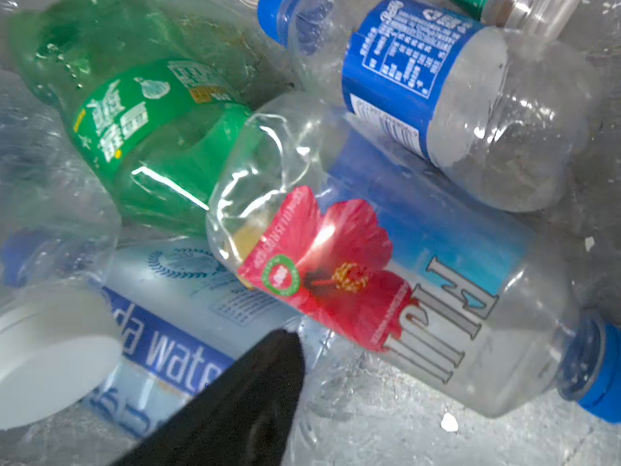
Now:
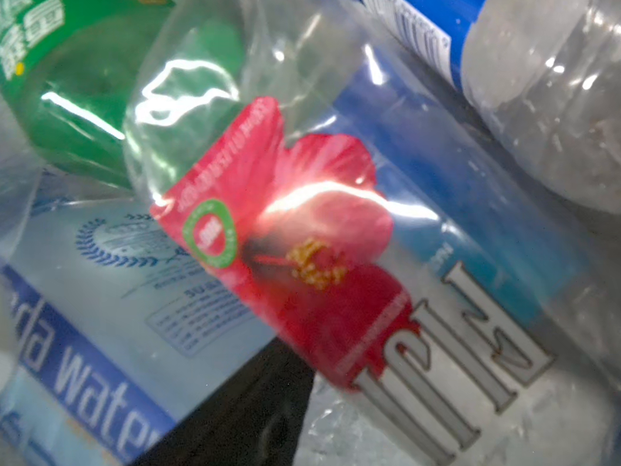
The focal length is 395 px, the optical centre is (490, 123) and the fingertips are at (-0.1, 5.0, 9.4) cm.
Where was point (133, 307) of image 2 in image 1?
[198, 302]
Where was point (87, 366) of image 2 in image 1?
[172, 341]
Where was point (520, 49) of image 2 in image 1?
[459, 130]
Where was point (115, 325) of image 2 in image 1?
[188, 313]
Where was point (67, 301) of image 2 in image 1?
[151, 303]
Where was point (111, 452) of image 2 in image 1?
[194, 395]
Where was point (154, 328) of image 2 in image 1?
[216, 312]
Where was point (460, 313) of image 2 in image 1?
[440, 286]
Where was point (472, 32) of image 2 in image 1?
[430, 125]
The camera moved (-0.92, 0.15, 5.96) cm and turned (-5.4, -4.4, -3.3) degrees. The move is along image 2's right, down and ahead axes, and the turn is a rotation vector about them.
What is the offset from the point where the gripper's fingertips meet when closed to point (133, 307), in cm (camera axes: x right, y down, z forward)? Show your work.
In image 1: (198, 302)
Lens distortion: small
Without the rotation = (198, 302) rotated by (5.4, 4.4, 3.3) degrees = (243, 237)
Shift in x = 243 - 133 = 110 px
Pixels from centre = 243 - 490 = -247 px
Depth = (focal length · move right - pixels from centre · move ahead) / shift = (395 · (-0.92) - (-247) · 5.96) / 110 = (-363.4 - (-1472.12)) / 110 = 1108.72 / 110 = 10.1 cm
Right of the camera ≈ -9.1 cm
Down from the camera ≈ 4.4 cm
Offset = (right, down, depth) - fingertips = (-9.1, 4.4, 10.1) - (-0.1, 5.0, 9.4) = (-9.0, -0.6, 0.7) cm
Between the fingers? no
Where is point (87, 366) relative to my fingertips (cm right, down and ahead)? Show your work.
In image 1: (172, 341)
Lens distortion: small
Without the rotation = (172, 341) rotated by (5.4, 4.4, 3.3) degrees = (221, 269)
Shift in x = 221 - 87 = 134 px
Pixels from centre = 221 - 490 = -269 px
Depth = (focal length · move right - pixels from centre · move ahead) / shift = (395 · (-0.92) - (-269) · 5.96) / 134 = (-363.4 - (-1603.24)) / 134 = 1239.84 / 134 = 9.3 cm
Right of the camera ≈ -9.6 cm
Down from the camera ≈ 5.4 cm
Offset = (right, down, depth) - fingertips = (-9.6, 5.4, 9.3) - (-0.1, 5.0, 9.4) = (-9.5, 0.4, -0.1) cm
Between the fingers? no
